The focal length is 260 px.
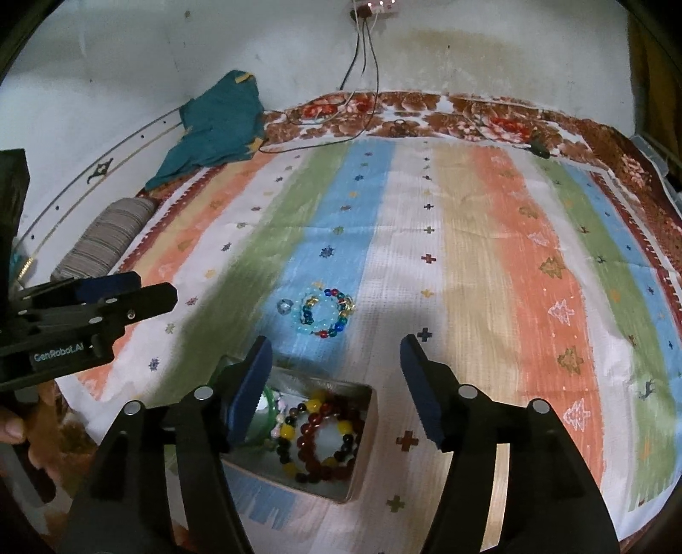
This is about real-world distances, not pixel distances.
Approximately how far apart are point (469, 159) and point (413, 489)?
2.040 ft

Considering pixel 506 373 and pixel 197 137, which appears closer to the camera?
pixel 506 373

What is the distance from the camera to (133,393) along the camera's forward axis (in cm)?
24.8

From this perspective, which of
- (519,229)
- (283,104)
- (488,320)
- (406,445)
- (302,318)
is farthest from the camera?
(283,104)

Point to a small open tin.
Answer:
(362, 460)

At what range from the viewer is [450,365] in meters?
0.234

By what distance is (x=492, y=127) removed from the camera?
608mm

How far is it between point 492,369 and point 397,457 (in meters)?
0.128

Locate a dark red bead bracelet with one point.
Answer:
(327,442)

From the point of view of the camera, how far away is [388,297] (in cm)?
30.4

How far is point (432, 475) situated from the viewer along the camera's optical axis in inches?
6.35

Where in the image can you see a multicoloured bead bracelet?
(341, 307)

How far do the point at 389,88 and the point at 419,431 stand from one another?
3.399 feet

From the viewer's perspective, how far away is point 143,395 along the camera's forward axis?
24.6cm

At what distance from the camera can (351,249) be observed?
14.52 inches

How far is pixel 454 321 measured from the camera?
0.267m

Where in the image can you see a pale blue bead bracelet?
[316, 315]

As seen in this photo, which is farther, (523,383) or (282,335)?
(282,335)

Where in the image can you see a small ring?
(284, 305)

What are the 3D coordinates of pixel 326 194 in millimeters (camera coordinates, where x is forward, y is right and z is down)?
(486, -27, -160)

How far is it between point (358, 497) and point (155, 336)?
338mm

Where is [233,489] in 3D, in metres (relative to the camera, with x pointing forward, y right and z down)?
(0.167, -0.098, 0.193)
